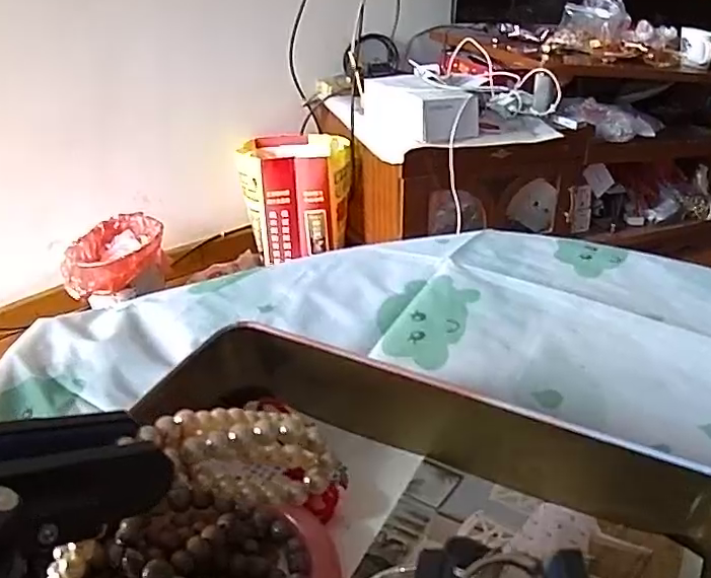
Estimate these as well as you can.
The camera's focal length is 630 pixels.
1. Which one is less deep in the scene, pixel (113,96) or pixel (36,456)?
pixel (36,456)
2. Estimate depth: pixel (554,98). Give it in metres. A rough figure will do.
1.2 metres
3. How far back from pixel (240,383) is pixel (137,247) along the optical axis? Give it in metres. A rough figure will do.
1.0 metres
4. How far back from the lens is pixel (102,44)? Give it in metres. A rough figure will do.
1.2 metres
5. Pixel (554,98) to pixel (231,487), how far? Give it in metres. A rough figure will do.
1.2 metres
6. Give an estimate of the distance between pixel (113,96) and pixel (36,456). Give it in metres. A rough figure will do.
1.4 metres
